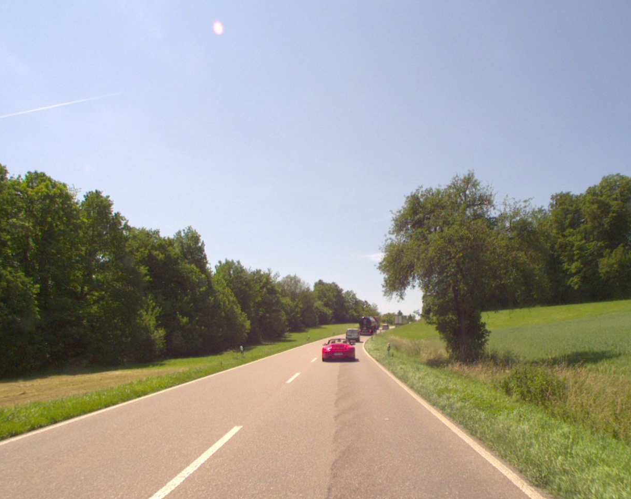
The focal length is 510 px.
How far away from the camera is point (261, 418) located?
8.99 metres

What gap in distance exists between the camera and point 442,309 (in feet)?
94.2

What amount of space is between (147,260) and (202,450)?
68006 mm

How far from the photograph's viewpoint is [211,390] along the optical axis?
1439 cm

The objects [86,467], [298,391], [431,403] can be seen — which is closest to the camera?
[86,467]

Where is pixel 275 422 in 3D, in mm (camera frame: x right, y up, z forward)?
(-683, -2964, 8472)

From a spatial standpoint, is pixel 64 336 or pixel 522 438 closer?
pixel 522 438

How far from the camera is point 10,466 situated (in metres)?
6.12

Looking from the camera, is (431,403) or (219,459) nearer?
(219,459)

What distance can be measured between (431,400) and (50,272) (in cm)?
4677

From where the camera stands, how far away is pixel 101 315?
5917 cm

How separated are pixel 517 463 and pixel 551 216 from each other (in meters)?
25.8

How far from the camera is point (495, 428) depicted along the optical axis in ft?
21.9

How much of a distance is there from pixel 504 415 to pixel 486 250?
18492 millimetres

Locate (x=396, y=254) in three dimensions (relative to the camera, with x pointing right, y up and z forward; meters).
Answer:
(4.75, -0.33, 29.33)

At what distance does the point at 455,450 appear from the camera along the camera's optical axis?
19.9ft

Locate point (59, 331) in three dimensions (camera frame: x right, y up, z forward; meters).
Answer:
(-25.58, -8.23, 51.09)

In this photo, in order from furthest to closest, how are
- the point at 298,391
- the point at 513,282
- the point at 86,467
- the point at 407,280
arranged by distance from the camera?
the point at 407,280, the point at 513,282, the point at 298,391, the point at 86,467

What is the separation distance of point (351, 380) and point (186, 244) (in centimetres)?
6933

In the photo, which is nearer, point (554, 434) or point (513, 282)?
point (554, 434)

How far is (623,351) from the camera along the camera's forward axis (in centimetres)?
2538

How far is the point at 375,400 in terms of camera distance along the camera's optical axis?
1099 centimetres

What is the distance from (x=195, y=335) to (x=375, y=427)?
65494 mm
